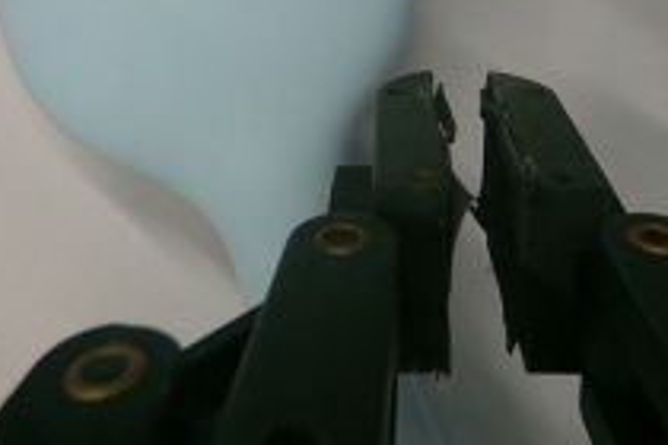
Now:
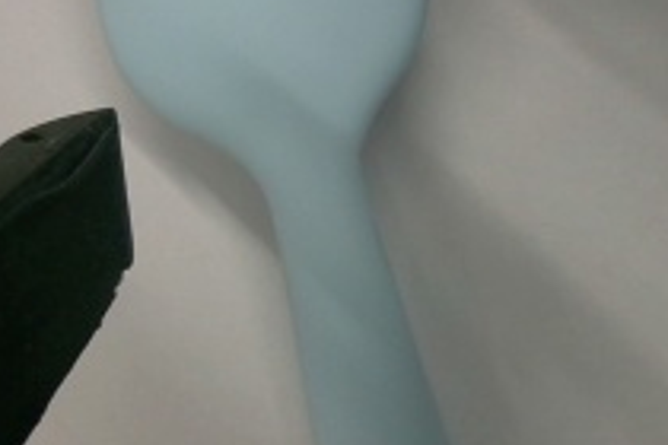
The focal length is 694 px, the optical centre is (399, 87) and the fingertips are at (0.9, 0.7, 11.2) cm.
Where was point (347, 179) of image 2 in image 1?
[318, 199]
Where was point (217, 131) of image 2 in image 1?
[150, 160]
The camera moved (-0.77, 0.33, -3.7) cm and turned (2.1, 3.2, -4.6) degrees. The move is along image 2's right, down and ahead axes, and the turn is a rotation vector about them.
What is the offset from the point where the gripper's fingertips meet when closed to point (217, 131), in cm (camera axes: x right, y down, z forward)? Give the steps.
Match in image 1: (150, 160)
Lens distortion: small
Corrected for the turn = (150, 160) rotated by (-2.1, -3.2, 4.6) degrees = (98, 165)
Shift in x = 98 - 217 = -119 px
Pixels from centre = 98 - 399 = -301 px
Depth = (focal length * move right - pixels from centre * move ahead) / shift = (694 * (-0.77) - (-301) * (-3.7)) / (-119) = (-534.38 - 1113.7) / (-119) = -1648.08 / (-119) = 13.8 cm
Right of the camera = (x - centre x) * depth / focal length = (217 - 399) * 13.8 / 694 = -3.6 cm
Down from the camera = (y - centre y) * depth / focal length = (131 - 87) * 13.8 / 694 = 0.9 cm
Offset = (right, down, depth) - fingertips = (-3.6, 0.9, 13.8) - (0.9, 0.7, 11.2) = (-4.5, 0.2, 2.6) cm
Between the fingers? no
